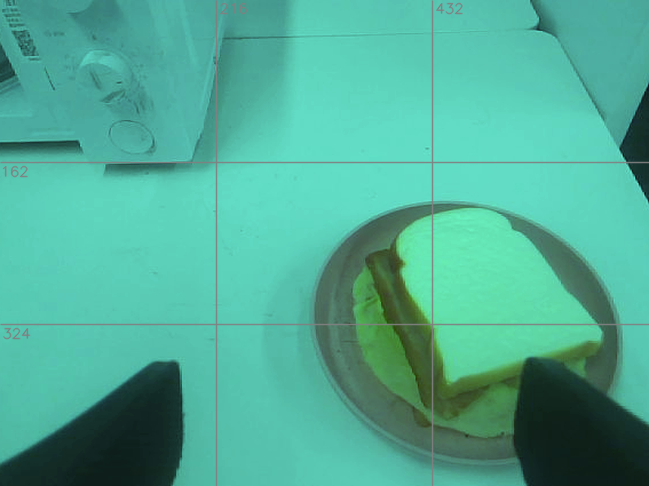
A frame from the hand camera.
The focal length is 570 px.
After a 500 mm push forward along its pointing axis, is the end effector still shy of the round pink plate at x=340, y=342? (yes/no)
No.

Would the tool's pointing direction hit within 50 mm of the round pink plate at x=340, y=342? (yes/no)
No.

